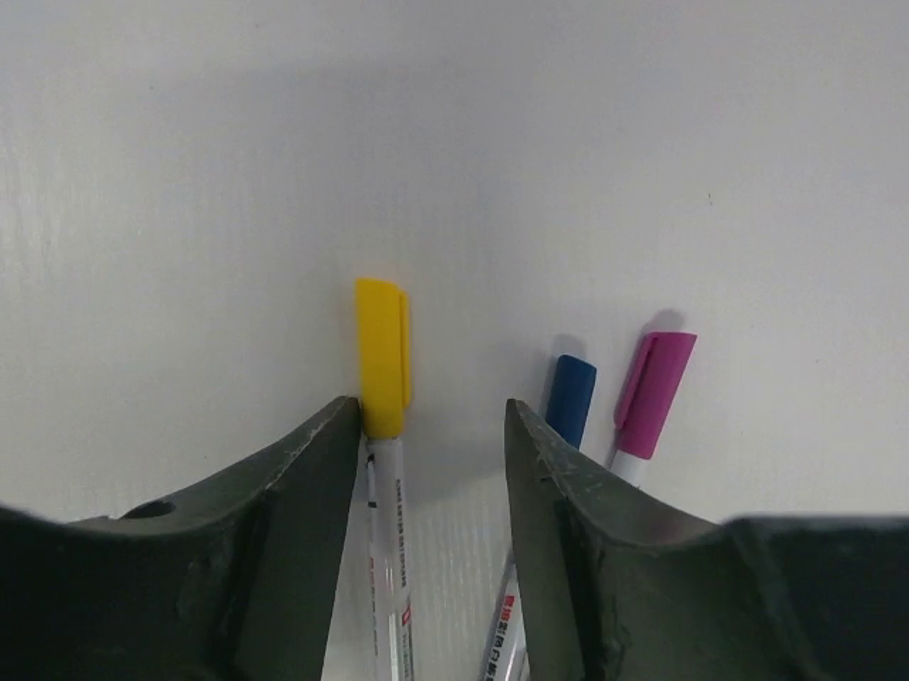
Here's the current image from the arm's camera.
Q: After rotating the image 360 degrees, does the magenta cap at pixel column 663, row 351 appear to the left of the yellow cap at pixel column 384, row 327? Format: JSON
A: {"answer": "no"}
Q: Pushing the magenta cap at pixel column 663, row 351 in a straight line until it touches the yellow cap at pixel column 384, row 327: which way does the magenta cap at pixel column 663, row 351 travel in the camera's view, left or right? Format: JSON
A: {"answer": "left"}
